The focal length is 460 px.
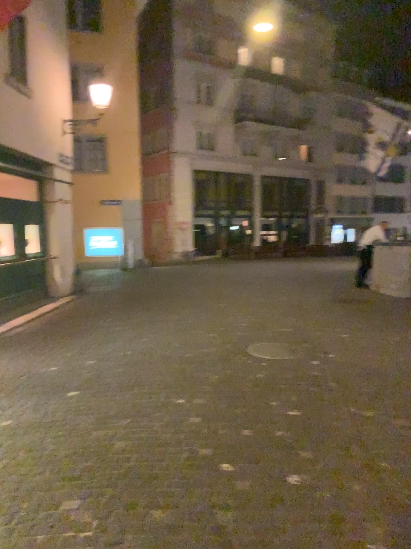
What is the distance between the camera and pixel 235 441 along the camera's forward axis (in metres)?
3.27

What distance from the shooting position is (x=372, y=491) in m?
2.70

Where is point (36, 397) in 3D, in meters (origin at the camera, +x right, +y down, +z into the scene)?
(-1.59, 1.21, 4.31)

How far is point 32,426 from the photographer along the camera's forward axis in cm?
366

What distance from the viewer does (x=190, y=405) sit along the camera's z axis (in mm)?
3934

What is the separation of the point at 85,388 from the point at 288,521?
2.58 meters

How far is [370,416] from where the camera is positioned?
3732 mm

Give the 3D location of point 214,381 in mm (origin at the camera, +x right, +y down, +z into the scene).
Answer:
(93, 1115, 4488)

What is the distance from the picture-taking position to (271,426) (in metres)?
3.53

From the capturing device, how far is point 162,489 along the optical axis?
8.82 ft

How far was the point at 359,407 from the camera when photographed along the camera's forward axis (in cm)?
390

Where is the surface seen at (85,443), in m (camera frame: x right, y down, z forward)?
(-0.86, 1.27, 3.30)

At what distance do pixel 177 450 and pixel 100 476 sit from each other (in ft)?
1.82

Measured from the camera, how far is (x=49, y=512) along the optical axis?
250 cm
